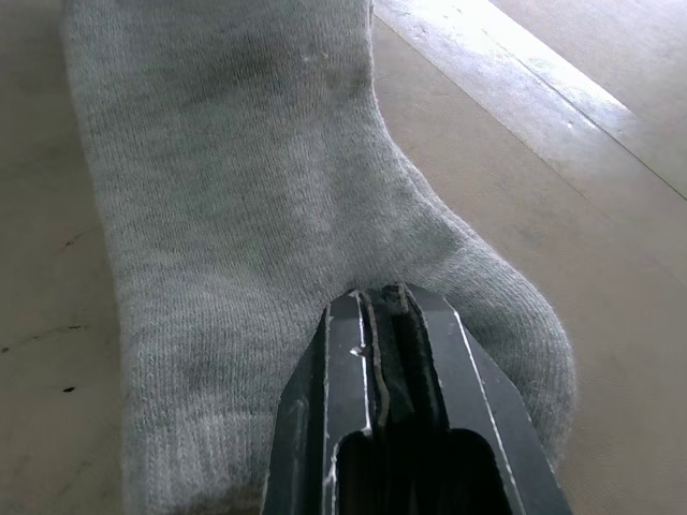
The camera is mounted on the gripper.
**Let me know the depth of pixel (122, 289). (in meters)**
~0.092 meters

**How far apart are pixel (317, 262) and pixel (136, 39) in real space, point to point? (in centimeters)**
~8.7 centimeters

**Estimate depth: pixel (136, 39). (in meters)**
~0.122 meters

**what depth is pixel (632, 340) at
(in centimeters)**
~10.7 centimeters

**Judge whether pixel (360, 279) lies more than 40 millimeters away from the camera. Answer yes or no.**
Yes

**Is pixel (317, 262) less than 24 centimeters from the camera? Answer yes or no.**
Yes

